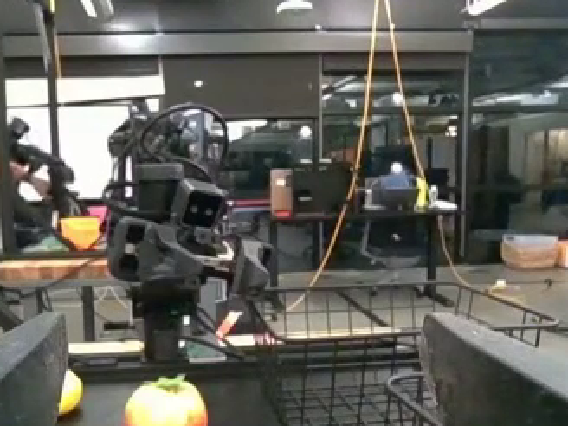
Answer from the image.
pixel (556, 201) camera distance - 551.3 centimetres
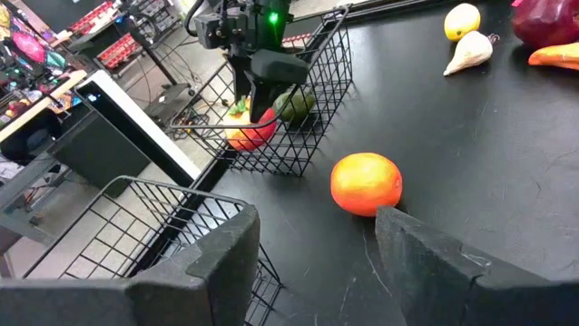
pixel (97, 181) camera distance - 225.4 centimetres
